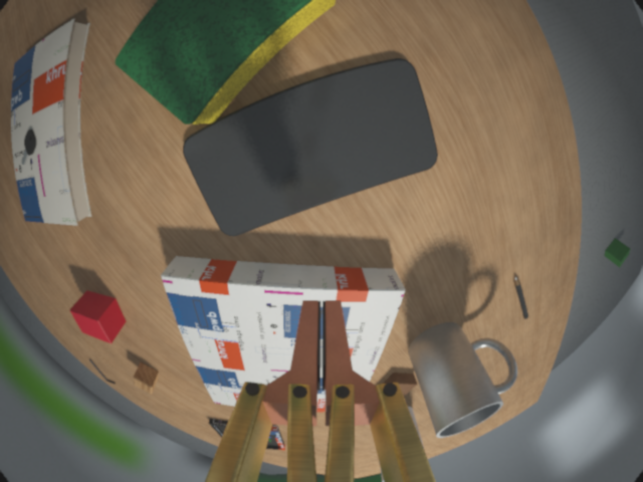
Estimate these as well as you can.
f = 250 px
Operator: Pixel 390,107 is it farther from camera than the hex key at 101,373? Write 1 for yes and 0 for no.
Robot: 0
Operator: Which is the more distant of the sponge at 209,49 and the phone at 312,145?
Robot: the phone
Operator: does the block at 98,315 sit further than 40 centimeters away from the lens
Write 1 for yes and 0 for no.
Robot: 0
Operator: Estimate depth: the pencil at 521,298.
Robot: 21.0 centimeters
